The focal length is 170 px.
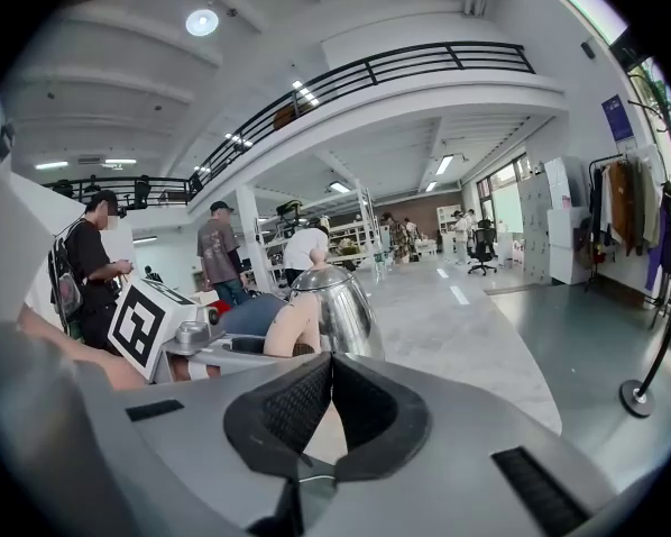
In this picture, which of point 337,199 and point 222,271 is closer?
point 222,271

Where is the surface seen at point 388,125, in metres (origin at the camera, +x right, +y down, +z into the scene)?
(0.688, -1.818, 1.732)

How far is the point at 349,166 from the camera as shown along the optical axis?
3452 mm

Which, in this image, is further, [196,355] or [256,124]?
[256,124]

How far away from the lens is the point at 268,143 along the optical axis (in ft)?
6.920

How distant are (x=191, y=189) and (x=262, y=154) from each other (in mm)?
3143

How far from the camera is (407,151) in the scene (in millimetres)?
2933

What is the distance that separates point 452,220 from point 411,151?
2.506 metres

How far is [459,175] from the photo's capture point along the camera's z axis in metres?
4.140

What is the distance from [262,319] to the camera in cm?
60.6

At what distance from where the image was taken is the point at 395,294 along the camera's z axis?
2.212ft

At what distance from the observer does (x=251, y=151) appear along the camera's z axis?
88.20 inches

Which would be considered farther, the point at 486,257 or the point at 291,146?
the point at 486,257

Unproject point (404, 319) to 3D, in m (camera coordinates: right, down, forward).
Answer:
(0.197, 0.146, 0.456)

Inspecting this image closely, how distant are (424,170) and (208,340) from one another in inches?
203.21

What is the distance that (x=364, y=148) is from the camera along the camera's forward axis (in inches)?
108.87

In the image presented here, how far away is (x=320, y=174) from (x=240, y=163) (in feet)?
5.670
